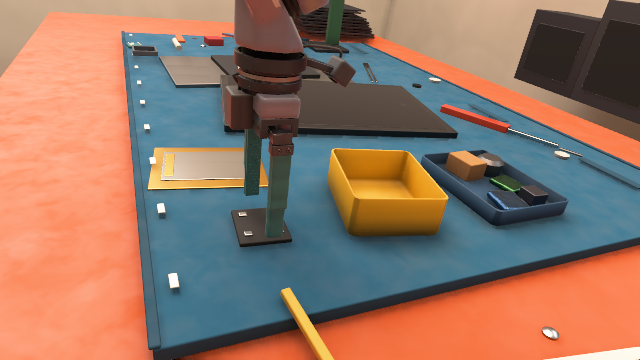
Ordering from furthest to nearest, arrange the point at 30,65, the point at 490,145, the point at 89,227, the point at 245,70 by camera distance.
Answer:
the point at 30,65
the point at 490,145
the point at 89,227
the point at 245,70

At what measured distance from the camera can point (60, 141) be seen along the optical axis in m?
0.677

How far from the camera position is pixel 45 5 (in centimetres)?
206.6

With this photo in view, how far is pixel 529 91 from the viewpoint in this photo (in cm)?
187.1

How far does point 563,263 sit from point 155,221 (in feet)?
1.664

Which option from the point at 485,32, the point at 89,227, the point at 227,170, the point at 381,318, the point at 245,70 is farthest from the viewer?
the point at 485,32

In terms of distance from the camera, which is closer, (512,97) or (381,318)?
(381,318)

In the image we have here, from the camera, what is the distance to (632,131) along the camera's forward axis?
1501 mm

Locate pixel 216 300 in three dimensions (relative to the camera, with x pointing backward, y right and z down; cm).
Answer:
(-39.1, -9.6, 11.2)

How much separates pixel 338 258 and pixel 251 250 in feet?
0.316

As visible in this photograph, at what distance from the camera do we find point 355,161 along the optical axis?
2.010 feet

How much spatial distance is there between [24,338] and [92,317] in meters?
0.051

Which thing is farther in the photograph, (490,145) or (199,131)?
(490,145)

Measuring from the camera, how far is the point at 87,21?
155.5 cm

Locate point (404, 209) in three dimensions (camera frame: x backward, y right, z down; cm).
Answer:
(-49.8, 10.0, 3.5)

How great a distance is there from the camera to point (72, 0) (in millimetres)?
2099

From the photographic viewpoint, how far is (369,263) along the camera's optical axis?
0.466m

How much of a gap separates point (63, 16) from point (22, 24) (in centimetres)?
70.6

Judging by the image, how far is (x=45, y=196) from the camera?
53.7 cm

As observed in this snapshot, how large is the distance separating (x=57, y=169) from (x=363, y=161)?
1.436 ft

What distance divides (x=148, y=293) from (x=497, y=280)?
0.382m

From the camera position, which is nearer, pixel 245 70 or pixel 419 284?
pixel 245 70

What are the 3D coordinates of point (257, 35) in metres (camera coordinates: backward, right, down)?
(-0.364, -0.054, -0.125)
